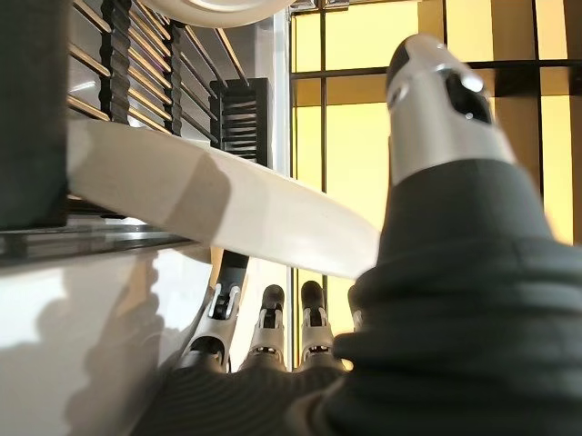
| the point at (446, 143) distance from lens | 5.9 centimetres. |
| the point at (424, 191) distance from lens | 5.7 centimetres. |
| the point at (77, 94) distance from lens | 19.0 centimetres. |
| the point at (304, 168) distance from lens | 57.7 centimetres. |
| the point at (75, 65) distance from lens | 18.8 centimetres. |
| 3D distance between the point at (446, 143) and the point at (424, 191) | 1.1 centimetres. |
